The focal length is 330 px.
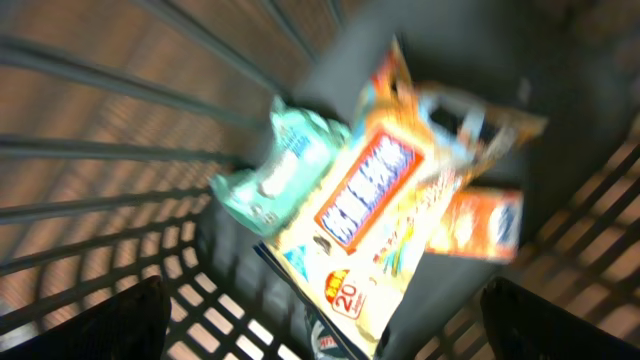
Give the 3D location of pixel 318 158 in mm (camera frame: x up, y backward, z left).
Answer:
(18, -267, 3)

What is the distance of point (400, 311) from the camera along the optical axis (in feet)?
0.96

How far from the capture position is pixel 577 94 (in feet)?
0.83

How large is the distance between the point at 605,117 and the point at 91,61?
33.0cm

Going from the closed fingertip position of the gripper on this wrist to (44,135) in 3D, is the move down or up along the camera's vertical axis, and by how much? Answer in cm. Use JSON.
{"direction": "up", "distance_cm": 5.1}

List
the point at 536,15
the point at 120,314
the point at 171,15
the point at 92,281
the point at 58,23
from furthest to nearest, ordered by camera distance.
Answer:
the point at 536,15 > the point at 92,281 > the point at 171,15 > the point at 58,23 > the point at 120,314

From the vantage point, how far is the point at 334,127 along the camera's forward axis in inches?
10.84

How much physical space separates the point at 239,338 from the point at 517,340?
251 mm

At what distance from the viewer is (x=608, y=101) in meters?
0.25

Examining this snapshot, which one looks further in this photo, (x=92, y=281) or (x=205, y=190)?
(x=205, y=190)

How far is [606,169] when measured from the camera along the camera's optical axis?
0.24 metres

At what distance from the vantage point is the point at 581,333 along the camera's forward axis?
0.06 meters

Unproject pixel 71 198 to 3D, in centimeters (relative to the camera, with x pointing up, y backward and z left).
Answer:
(-0.9, -15.5, 12.1)

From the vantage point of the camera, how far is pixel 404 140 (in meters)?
0.22

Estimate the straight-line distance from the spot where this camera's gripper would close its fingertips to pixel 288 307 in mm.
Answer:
237

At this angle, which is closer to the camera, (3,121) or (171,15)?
(3,121)

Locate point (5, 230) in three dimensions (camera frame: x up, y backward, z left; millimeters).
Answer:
(-21, -138, 136)

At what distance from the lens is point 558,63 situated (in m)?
0.25

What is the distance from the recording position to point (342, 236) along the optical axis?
0.23m

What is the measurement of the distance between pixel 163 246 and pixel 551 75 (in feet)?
1.12

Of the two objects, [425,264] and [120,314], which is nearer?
[120,314]

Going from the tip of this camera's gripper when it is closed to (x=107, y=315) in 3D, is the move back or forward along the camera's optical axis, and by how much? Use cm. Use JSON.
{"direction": "back", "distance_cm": 2.2}

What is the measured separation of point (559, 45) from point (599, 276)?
0.564 feet

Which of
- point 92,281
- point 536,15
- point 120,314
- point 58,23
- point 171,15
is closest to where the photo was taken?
point 120,314

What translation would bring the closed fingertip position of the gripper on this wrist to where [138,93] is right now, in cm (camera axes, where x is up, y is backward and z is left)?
(7.2, -4.8, 8.1)

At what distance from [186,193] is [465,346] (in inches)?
9.76

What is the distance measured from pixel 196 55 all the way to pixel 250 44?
37 mm
